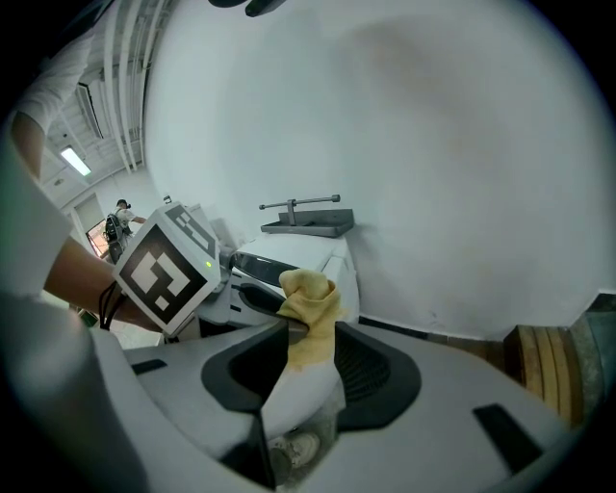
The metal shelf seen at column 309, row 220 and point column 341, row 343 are 16.2 inches apart.
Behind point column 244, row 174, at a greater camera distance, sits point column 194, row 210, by 6.2 inches.
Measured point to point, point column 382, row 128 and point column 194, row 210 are 37.0 inches apart.
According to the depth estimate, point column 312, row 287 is 6.5 inches from the camera.
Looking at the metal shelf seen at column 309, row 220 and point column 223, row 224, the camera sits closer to the metal shelf seen at column 309, row 220.
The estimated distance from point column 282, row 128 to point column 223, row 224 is 28.4 inches.
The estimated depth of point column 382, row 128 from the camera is 9.5 inches.
